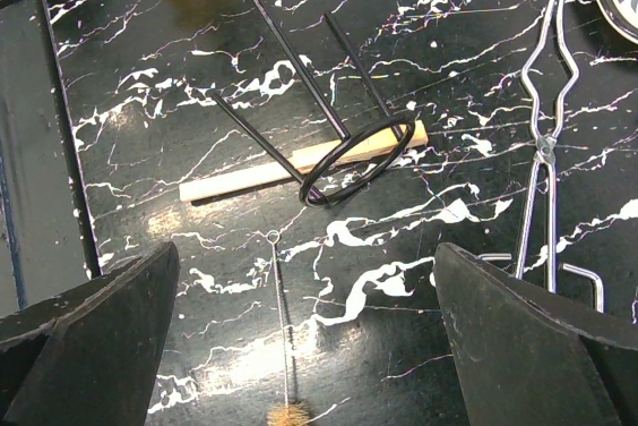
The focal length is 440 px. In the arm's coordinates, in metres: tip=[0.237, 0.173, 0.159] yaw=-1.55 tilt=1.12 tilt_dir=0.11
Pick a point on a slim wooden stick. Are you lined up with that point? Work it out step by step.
Slim wooden stick: pixel (243, 179)
Going straight down, the gripper lands at: (347, 280)
Error right in the picture ≈ -0.071 m
Error up in the picture ≈ 0.070 m
Picture right, in the arm's axes = (cos(yaw), sin(yaw)) = (cos(-1.55), sin(-1.55)) = (0.021, -1.000)
Picture up, in the arm's axes = (-sin(yaw), cos(yaw)) = (1.000, 0.021)
Move = error right × picture right + error up × picture up = -0.071 × (0.021, -1.000) + 0.070 × (1.000, 0.021) = (0.069, 0.072) m
Target = tip + move = (0.237, 0.173) + (0.069, 0.072) = (0.306, 0.245) m
Distance to move = √(0.069² + 0.072²) = 0.100 m
Lined up (within 0.02 m)? 0.100 ≥ 0.02, so no
